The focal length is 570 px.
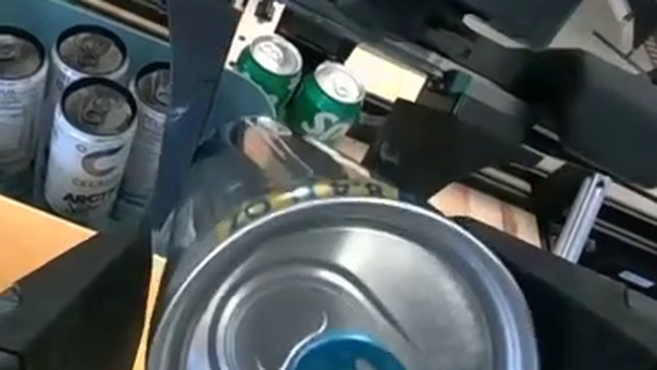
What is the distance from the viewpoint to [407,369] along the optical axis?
3.00 inches

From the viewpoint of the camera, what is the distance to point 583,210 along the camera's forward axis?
0.710 metres

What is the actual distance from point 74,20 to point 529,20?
458 mm

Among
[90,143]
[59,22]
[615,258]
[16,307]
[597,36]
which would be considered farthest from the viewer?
[597,36]

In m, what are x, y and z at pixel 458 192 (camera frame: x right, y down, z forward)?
(0.158, 0.008, 0.741)

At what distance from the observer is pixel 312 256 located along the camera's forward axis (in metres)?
0.075

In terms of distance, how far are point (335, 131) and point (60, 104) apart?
0.286 meters

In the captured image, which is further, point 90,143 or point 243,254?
point 90,143

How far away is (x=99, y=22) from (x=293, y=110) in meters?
0.207

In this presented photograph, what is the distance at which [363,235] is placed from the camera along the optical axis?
76 millimetres

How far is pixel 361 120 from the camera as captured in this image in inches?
27.71

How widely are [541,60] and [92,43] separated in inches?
13.37

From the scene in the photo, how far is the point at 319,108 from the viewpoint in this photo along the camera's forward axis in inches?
21.87

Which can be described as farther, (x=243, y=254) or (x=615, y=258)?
(x=615, y=258)

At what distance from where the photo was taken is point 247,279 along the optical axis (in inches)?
2.90

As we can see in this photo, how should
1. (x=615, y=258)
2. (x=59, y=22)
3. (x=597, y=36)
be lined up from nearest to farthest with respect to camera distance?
1. (x=59, y=22)
2. (x=615, y=258)
3. (x=597, y=36)

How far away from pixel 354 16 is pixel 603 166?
0.083 metres

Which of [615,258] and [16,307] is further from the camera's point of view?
[615,258]

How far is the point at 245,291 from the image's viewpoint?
0.074 meters

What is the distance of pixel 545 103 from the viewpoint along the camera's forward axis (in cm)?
17.7

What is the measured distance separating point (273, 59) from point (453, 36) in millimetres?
389

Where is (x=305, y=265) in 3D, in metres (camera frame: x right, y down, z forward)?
(-0.003, 0.010, 0.075)

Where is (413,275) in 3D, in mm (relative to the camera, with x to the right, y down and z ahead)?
(11, 12, 78)
